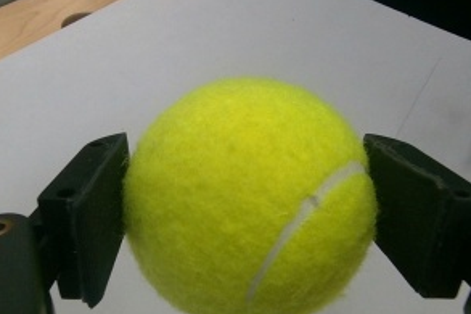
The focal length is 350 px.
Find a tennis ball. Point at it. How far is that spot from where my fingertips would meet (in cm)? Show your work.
Where the fingertips would meet: at (237, 173), depth ≈ 10.8 cm
Tennis ball: at (251, 198), depth ≈ 7.9 cm
Ahead = object depth - fingertip depth = 7.9 - 10.8 = -2.9 cm
Right of the fingertips ≈ 0.2 cm
Down from the fingertips ≈ 0.7 cm
Distance = √(ahead² + right² + down²) = √((-2.9)² + 0.2² + 0.7²) = 3.0 cm
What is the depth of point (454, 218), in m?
0.076
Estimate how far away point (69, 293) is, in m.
0.082
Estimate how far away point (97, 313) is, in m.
0.183
